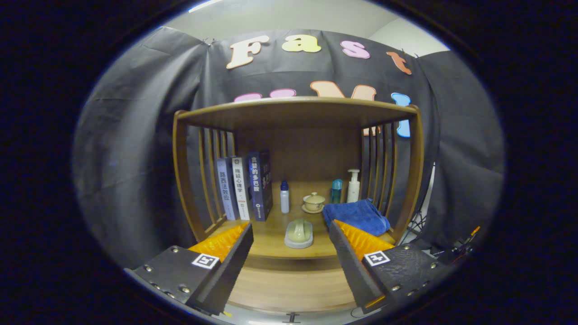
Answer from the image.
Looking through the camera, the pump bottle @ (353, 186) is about 0.52 meters away.
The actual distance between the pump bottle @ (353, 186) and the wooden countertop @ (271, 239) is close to 0.36 meters.
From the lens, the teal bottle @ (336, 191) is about 0.51 meters away.
